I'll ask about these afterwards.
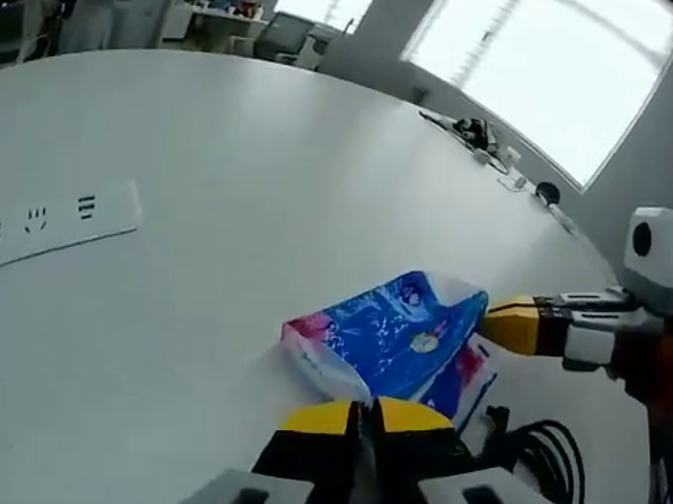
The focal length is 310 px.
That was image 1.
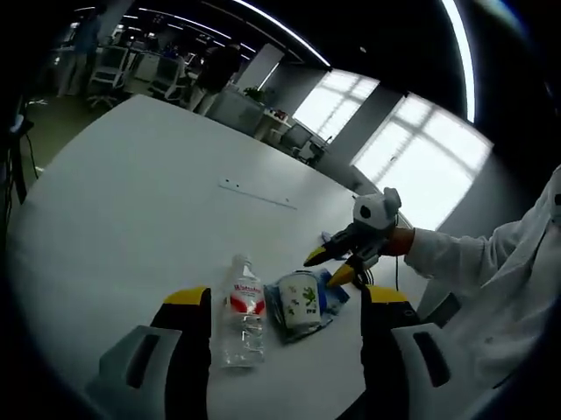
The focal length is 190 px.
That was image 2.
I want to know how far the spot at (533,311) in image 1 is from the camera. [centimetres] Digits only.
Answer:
15.8
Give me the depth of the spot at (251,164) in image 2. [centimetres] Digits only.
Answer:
70.3
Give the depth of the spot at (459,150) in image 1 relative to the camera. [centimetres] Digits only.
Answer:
80.8
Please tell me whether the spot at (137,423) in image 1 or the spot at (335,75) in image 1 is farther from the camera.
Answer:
spot at (335,75) in image 1
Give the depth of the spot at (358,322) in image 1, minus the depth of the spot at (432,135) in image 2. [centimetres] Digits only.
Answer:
-174.2
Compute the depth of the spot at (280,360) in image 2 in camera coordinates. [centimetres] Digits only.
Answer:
20.2
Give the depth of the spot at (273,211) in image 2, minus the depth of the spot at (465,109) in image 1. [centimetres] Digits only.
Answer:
-134.9
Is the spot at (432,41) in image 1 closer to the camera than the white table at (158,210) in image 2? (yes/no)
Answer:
no
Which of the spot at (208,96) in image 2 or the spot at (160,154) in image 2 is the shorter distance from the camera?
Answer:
spot at (160,154) in image 2
